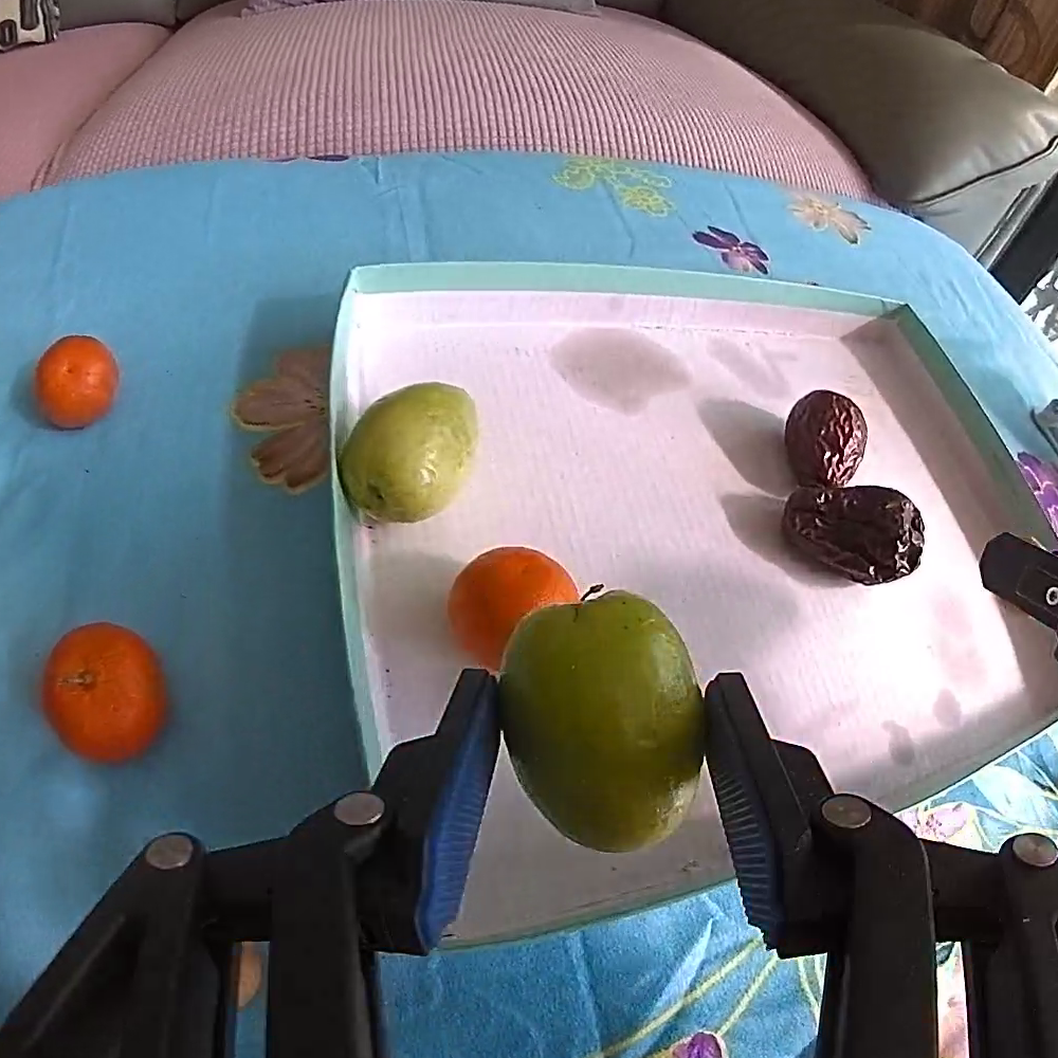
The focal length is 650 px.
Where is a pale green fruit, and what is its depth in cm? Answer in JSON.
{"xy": [407, 454], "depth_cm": 17.6}
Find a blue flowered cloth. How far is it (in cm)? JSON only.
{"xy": [53, 533], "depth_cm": 16.4}
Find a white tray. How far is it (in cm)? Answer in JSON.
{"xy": [636, 449], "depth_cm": 24.4}
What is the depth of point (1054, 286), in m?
1.012
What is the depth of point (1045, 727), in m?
0.211
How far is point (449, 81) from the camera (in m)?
0.398
